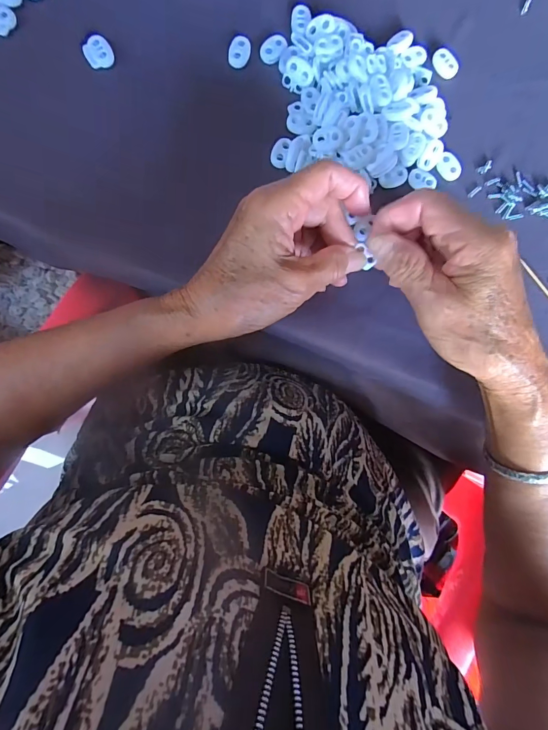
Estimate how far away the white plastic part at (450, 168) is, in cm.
29.3
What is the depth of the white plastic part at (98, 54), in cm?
27.7
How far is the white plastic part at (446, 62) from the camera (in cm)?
29.3
